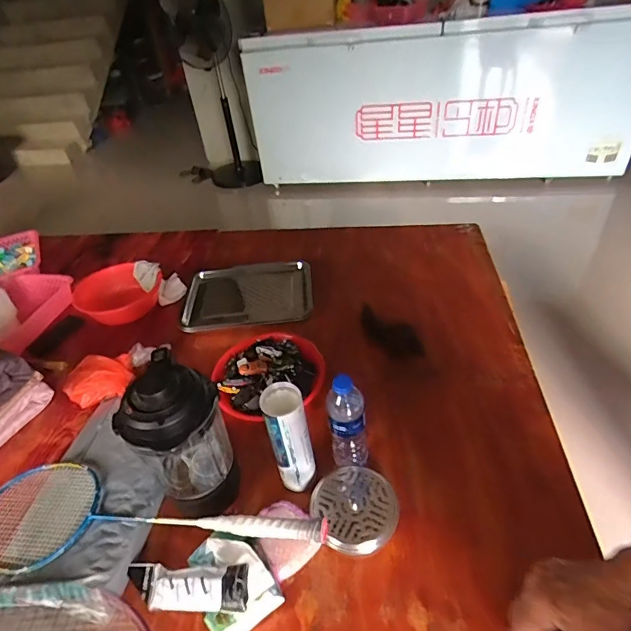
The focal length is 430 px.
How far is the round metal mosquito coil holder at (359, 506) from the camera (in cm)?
72.6
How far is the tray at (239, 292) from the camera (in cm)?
118.9
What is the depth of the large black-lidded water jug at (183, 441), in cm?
71.0
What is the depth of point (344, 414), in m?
0.710
